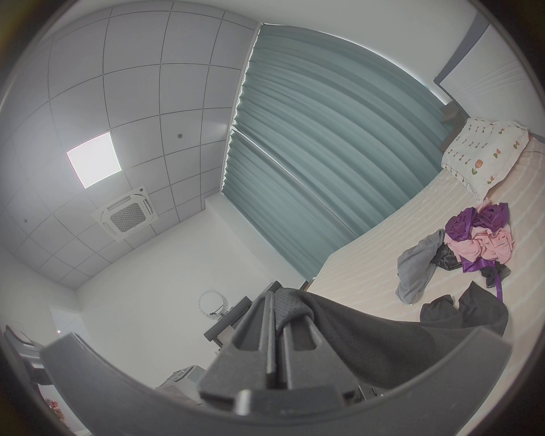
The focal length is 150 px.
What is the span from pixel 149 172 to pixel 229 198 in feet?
6.157

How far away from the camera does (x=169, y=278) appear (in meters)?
2.430

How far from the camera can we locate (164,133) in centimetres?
147.7

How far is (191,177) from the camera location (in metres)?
2.429

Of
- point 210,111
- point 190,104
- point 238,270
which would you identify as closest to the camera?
point 190,104

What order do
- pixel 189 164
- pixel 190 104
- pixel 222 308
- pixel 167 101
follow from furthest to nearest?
pixel 222 308
pixel 189 164
pixel 190 104
pixel 167 101

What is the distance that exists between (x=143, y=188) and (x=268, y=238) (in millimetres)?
2487

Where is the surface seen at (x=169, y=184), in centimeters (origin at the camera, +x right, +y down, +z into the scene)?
(-173.8, -56.9, 215.1)

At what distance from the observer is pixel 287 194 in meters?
2.205

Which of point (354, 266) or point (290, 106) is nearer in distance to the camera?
point (354, 266)

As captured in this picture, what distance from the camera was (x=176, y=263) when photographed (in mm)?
2623

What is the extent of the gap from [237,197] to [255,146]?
52.02 inches

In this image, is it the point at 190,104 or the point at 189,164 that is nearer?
the point at 190,104

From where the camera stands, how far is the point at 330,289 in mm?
1020

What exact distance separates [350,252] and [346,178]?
820mm

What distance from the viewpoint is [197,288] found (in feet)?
8.315

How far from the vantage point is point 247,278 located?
292.2 centimetres

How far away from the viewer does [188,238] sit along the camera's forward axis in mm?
2978

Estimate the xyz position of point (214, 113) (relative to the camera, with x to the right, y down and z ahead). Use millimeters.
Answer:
(-856, -1553, 1811)

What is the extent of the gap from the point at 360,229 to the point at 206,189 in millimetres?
2976

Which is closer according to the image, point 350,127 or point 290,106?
point 350,127

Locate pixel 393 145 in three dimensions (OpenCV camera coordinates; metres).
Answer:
(1.147, -0.687, 1.054)

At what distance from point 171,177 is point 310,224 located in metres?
2.378
